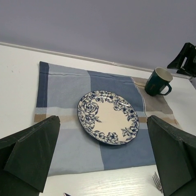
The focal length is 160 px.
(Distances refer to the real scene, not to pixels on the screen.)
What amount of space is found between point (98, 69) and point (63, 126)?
13.06 inches

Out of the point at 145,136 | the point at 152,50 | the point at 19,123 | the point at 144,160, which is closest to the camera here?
the point at 19,123

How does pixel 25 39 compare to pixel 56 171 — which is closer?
pixel 56 171

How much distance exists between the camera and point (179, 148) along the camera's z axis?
0.081 m

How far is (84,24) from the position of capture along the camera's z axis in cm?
63.6

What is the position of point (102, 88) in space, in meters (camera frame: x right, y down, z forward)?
(0.019, -0.035, 0.614)

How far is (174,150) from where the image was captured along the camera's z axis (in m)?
0.086

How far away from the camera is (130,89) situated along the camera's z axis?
66.1 cm

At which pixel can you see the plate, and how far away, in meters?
(108, 117), 0.534 meters

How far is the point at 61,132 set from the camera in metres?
0.452

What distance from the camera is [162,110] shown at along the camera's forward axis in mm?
645

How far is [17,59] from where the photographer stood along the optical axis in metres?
0.595

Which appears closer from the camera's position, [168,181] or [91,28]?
[168,181]

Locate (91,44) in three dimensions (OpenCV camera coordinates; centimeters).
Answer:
(-2.9, -23.6, 70.8)

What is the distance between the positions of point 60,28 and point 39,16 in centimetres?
8.2

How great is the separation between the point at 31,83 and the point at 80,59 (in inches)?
10.33

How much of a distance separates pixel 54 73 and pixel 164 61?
0.578m

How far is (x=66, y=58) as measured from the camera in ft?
2.262

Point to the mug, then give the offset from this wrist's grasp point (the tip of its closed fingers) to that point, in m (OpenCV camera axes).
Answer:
(157, 82), offset (0.238, -0.083, 0.488)
